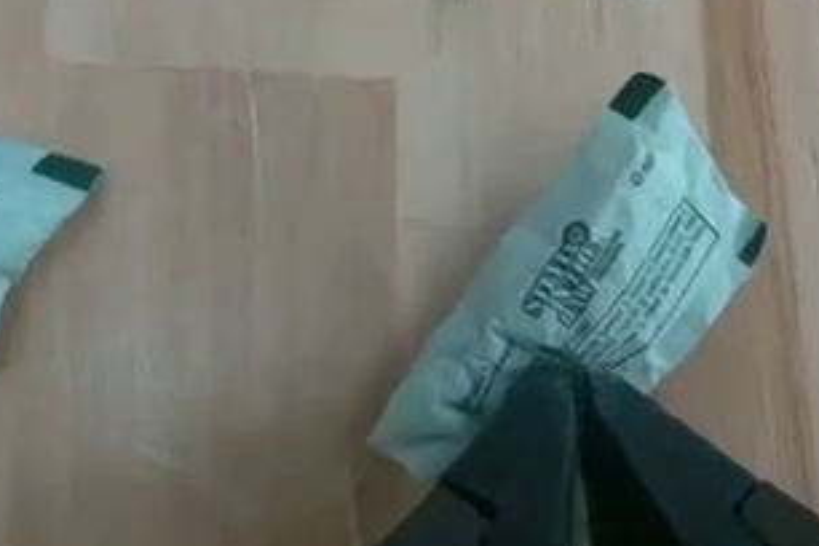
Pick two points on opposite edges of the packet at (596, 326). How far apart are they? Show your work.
Physical size ≈ 2.6 cm
Edges: (498, 248), (661, 378)
Size in the image = √((661 − 498)² + (378 − 248)²) = 208 px
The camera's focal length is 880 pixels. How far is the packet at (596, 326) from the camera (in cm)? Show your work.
Depth = focal length × physical size ÷ size in the image = 880 × 2.6 ÷ 208 = 11.0 cm
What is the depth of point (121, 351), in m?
0.102
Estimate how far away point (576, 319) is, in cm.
10.5
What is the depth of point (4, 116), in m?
0.104
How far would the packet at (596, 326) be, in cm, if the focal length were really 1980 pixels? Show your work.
Depth = focal length × physical size ÷ size in the image = 1980 × 2.6 ÷ 208 = 24.8 cm
